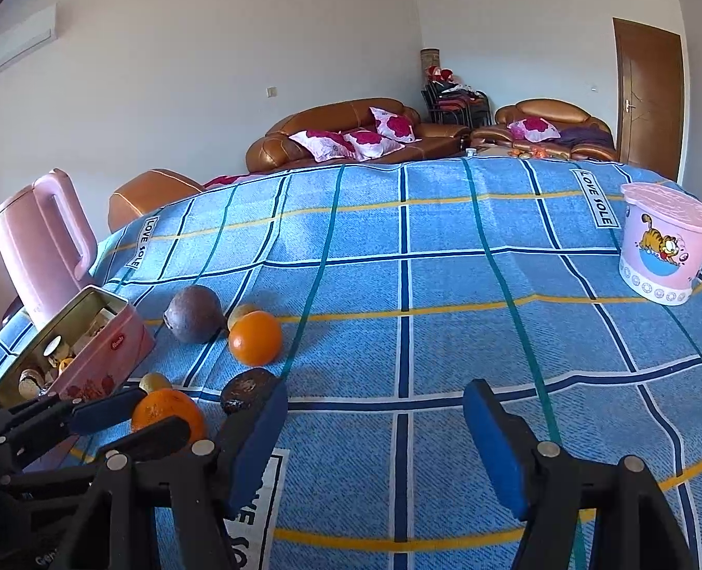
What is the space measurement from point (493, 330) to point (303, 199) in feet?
0.87

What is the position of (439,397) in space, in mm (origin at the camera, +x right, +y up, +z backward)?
(48, -62, -163)

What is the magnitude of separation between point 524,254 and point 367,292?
0.15 metres

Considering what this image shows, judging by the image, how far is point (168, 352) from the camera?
0.774 ft

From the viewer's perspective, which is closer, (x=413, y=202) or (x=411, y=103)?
(x=413, y=202)

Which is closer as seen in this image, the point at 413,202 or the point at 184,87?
the point at 413,202

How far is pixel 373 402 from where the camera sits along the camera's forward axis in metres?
0.17

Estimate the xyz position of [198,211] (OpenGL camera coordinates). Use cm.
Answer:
(-22.2, 10.7, -41.6)

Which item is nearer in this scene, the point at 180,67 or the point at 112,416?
the point at 112,416

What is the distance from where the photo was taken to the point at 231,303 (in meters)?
0.28

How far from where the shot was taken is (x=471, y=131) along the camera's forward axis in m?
3.03

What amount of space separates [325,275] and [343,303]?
5.0cm

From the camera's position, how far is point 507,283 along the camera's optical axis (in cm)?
23.2

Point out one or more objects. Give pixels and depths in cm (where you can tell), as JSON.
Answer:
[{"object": "pink cartoon cup", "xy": [665, 248]}, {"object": "pink kettle", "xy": [45, 245]}, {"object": "blue checked tablecloth", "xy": [421, 280], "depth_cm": 25.7}]

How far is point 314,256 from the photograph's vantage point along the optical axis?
12.41 inches

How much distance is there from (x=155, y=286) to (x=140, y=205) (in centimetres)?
93.0

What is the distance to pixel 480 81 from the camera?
3.23m

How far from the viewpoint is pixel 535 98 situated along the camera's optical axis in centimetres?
286.7
